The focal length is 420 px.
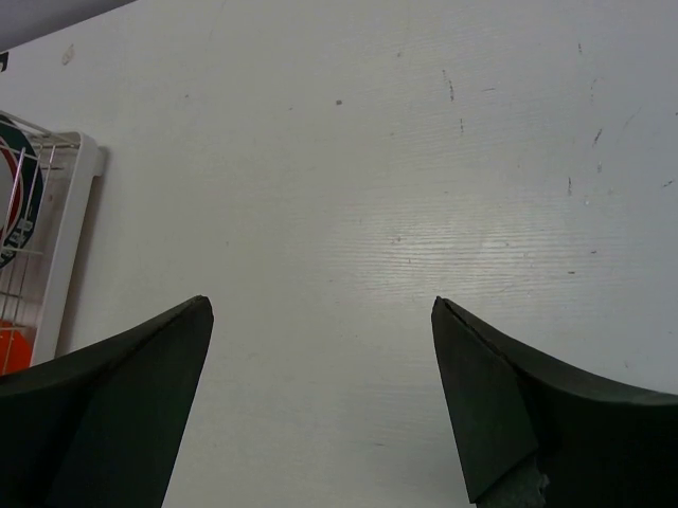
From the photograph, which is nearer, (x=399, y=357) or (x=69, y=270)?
(x=399, y=357)

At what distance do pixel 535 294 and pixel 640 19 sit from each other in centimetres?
23.1

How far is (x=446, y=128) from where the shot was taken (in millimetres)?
370

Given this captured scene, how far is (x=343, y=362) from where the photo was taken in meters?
0.374

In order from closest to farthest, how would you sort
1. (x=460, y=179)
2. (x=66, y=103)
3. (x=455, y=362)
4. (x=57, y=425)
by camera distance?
(x=57, y=425)
(x=455, y=362)
(x=460, y=179)
(x=66, y=103)

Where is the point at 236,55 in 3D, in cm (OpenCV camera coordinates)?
(-12.0, -24.0, 48.1)

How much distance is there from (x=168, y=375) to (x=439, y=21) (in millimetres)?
403

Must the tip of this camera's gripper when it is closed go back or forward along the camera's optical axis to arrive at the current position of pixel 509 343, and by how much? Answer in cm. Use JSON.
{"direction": "back", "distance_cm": 4.9}

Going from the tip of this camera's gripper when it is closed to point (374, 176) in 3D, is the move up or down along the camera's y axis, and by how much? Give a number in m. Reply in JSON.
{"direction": "up", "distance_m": 0.096}

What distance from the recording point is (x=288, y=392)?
15.39 inches

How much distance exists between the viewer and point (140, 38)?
1.815 ft

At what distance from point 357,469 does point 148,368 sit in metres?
0.304

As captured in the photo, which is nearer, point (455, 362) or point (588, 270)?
point (455, 362)

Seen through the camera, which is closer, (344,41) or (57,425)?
(57,425)

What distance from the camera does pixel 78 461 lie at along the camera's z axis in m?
0.074

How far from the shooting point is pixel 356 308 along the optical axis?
37.8 cm

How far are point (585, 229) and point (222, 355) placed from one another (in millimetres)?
349

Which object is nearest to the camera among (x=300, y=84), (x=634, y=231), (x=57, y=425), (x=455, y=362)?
(x=57, y=425)

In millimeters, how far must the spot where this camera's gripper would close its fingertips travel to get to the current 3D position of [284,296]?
264

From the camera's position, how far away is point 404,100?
1.281 feet

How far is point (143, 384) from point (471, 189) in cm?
31.4

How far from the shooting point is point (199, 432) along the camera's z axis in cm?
42.2

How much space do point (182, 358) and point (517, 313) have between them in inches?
10.85

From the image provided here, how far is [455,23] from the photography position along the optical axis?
0.383 metres

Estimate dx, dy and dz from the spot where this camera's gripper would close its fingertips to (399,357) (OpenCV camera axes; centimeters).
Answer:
(5.8, 6.6, 20.6)

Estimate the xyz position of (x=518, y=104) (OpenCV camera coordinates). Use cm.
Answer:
(15.2, -13.2, 34.9)

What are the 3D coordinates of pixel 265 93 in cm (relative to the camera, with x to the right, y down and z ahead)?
(-8.2, -18.4, 45.6)
